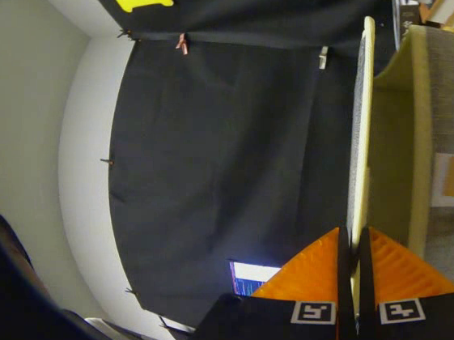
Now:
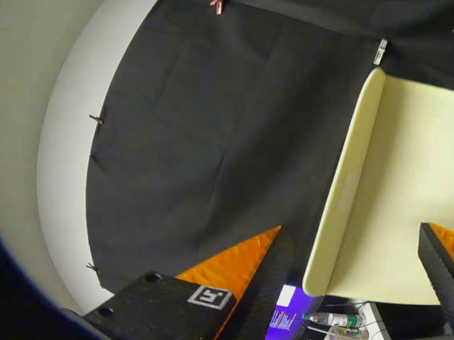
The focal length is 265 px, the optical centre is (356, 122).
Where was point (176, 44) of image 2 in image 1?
[157, 85]
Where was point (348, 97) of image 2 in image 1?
[304, 100]
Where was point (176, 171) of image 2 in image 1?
[181, 190]
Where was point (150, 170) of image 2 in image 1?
[160, 194]
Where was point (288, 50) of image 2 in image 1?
[248, 72]
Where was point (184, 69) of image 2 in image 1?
[168, 105]
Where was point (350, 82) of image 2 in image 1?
[304, 87]
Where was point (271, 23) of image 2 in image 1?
[230, 52]
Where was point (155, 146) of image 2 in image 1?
[160, 173]
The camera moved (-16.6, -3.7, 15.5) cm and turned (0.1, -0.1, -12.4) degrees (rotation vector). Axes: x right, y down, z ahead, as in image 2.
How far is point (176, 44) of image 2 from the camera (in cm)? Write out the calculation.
In image 1: (157, 85)
Lens distortion: too large to triangulate
Depth ≈ 99.0 cm
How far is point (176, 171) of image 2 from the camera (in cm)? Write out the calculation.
In image 1: (181, 190)
Lens distortion: too large to triangulate
Depth ≈ 84.5 cm
